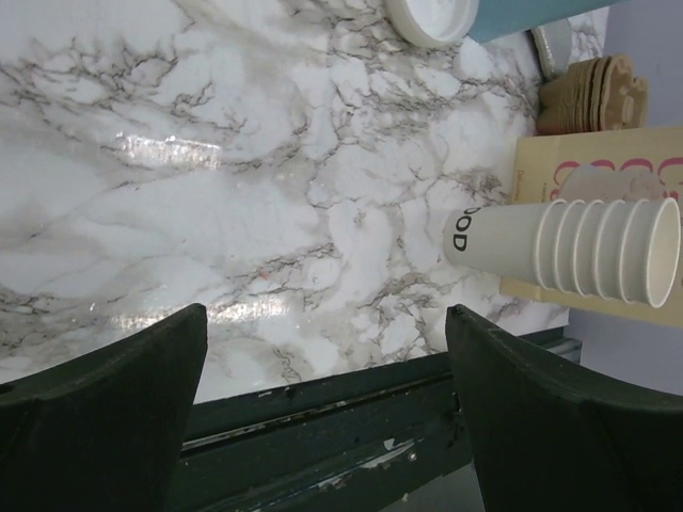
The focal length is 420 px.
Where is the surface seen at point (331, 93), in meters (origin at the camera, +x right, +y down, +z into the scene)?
(-0.010, -0.135, 0.336)

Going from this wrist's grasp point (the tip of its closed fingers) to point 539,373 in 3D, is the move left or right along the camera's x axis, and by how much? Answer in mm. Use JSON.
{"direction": "right", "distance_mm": 46}

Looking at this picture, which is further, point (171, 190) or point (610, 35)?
point (610, 35)

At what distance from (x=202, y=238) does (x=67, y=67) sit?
11.8cm

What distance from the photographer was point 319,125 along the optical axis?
333mm

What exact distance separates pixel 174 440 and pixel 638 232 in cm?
34.3

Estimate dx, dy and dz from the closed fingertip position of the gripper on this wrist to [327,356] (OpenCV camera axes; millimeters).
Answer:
(-9, 65, 219)

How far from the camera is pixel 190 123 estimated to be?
0.265m

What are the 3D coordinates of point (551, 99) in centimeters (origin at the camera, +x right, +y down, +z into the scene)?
(27.6, -21.6, 55.3)

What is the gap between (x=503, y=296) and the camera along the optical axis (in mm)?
572

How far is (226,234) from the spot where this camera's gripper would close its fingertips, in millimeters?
165

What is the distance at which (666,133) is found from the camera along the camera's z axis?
430 mm

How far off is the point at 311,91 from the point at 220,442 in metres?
0.276

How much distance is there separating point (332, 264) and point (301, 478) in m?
0.190

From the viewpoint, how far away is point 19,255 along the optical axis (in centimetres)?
21.5

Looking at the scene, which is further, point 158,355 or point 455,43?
point 455,43

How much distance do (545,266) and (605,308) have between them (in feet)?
0.484

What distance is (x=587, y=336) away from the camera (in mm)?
774

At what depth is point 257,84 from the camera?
292 mm

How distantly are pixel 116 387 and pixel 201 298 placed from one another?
0.656 feet

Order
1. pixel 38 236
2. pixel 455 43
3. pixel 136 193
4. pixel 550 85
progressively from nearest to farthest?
pixel 38 236, pixel 136 193, pixel 455 43, pixel 550 85

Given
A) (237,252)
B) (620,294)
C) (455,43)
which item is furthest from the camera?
(455,43)

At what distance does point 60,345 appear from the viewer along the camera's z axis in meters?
0.231

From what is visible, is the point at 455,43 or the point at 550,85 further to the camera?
the point at 550,85

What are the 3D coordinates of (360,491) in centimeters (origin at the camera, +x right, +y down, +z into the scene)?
(1.6, 22.9, 41.2)

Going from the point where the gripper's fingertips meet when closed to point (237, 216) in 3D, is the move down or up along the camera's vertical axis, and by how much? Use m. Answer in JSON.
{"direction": "up", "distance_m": 0.050}

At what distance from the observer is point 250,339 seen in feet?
1.029
